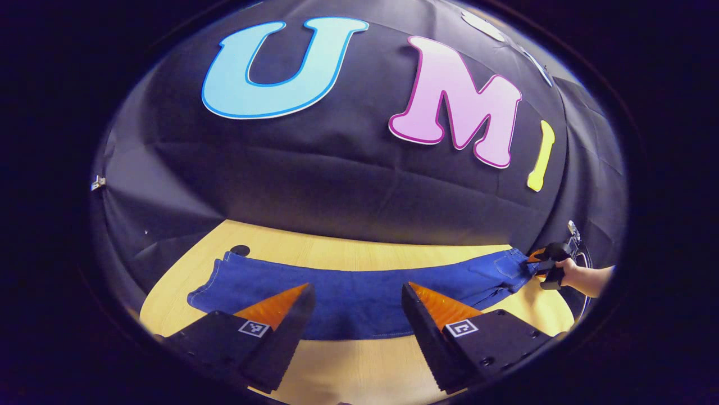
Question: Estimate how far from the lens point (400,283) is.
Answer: 38.3 cm.

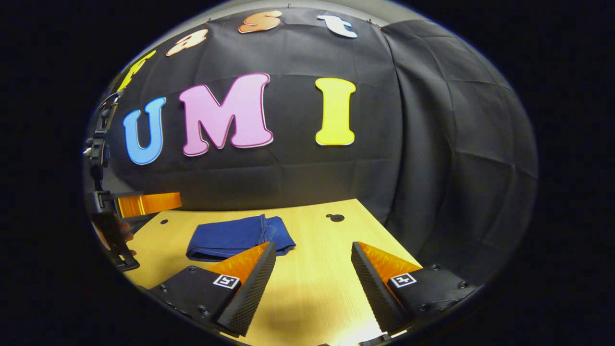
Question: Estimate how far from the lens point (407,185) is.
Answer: 64.9 cm.

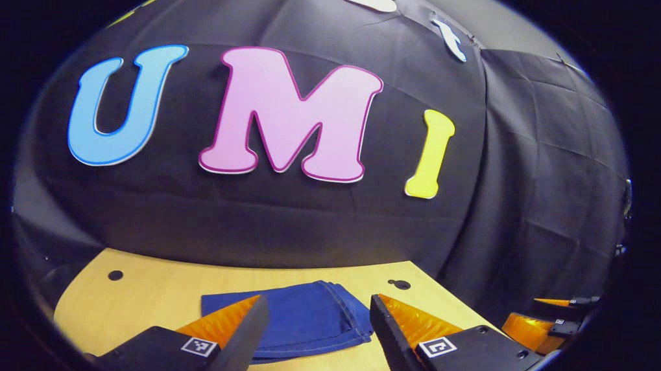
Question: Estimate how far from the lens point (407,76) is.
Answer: 46.2 cm.

